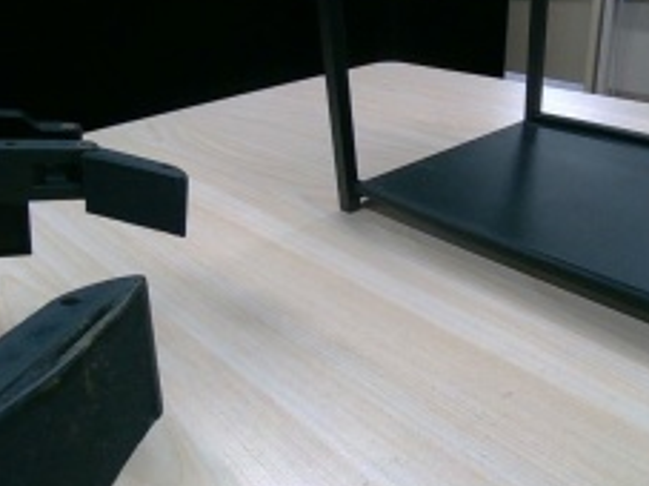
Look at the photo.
<question>Let me know the depth of the surface at (x=570, y=72). Measure in cm.</question>
<answer>About 176.4cm.</answer>
<question>From where the camera stands, is the surface at (x=201, y=138) or the surface at (x=473, y=195) closer?</question>
<answer>The surface at (x=473, y=195).</answer>
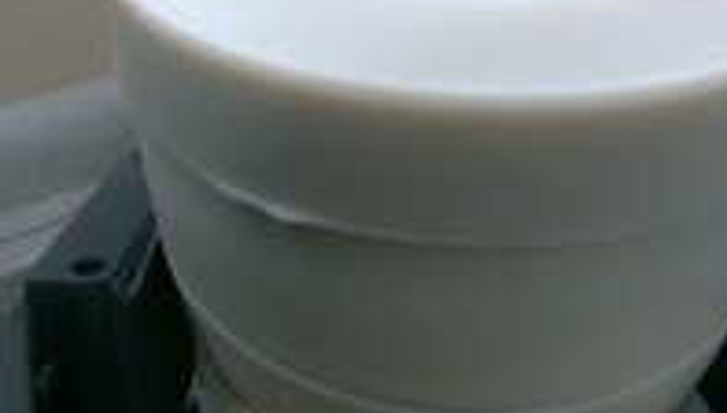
<question>Let me know the depth of the surface at (x=592, y=366). Measure in cm.</question>
<answer>About 6.1cm.</answer>
<question>From where the camera stands, is the surface at (x=393, y=234) or the surface at (x=16, y=130) closer?</question>
<answer>The surface at (x=393, y=234).</answer>
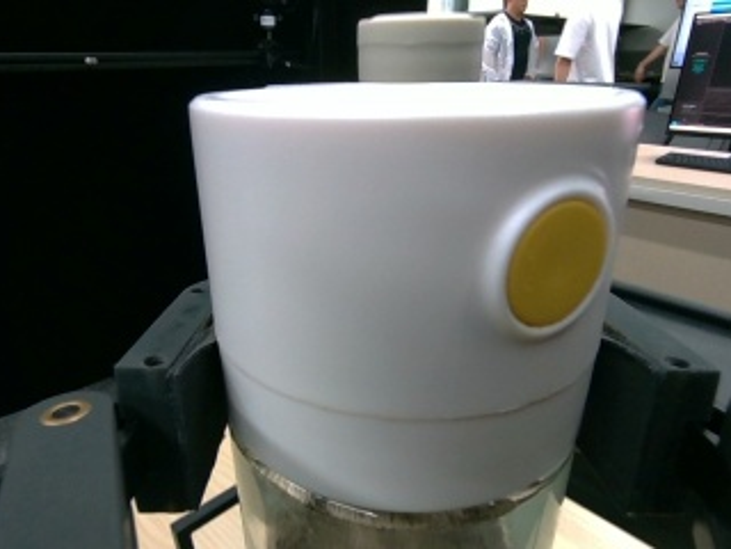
<question>Let me know the depth of the surface at (x=147, y=177). Measure in cm.</question>
<answer>About 139.2cm.</answer>
<question>From where the camera stands, is the surface at (x=723, y=298) or the surface at (x=389, y=435) closer?</question>
<answer>The surface at (x=389, y=435).</answer>
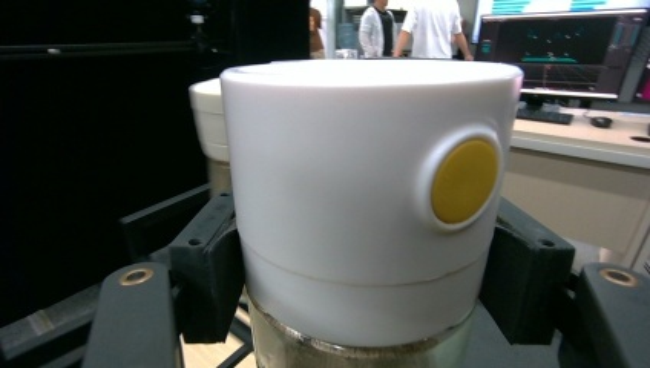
<question>Let me know the depth of the surface at (x=161, y=54). Measure in cm.</question>
<answer>About 131.3cm.</answer>
<question>From where the camera stands, is the surface at (x=583, y=181) or the surface at (x=262, y=220) closer?</question>
<answer>The surface at (x=262, y=220).</answer>
